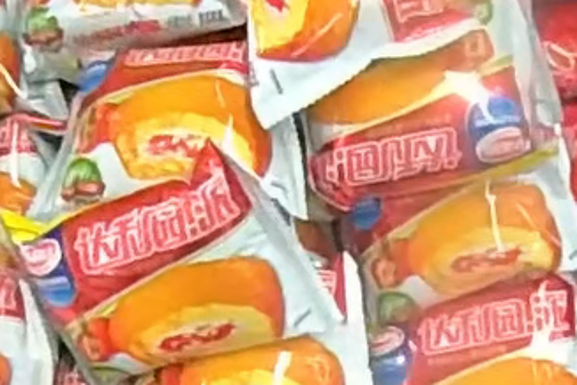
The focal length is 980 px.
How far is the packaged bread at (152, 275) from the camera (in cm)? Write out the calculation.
Endpoints: (44, 311), (293, 230)
Actual span ≈ 9.3 cm
Span in pixels = √((293 - 44)² + (311 - 230)²) = 262 px
Depth = focal length × actual span / span in pixels = 980 × 9.3 / 262 = 34.8 cm
